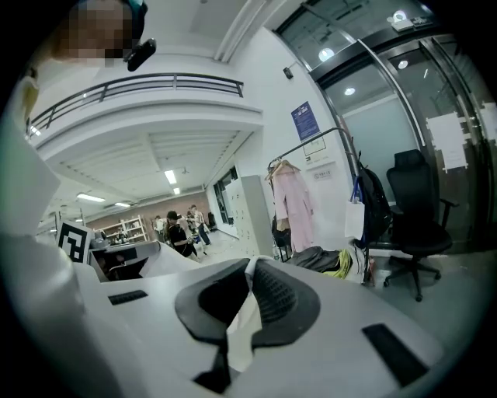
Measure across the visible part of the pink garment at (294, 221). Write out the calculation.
Actual size: about 98.3 cm
Opposite edges: (289, 167), (298, 251)
Apparent size = sqrt((298 - 289)^2 + (251 - 167)^2) = 84 px
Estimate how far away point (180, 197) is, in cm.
450.3
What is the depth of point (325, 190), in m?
1.356
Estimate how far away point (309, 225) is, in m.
1.330
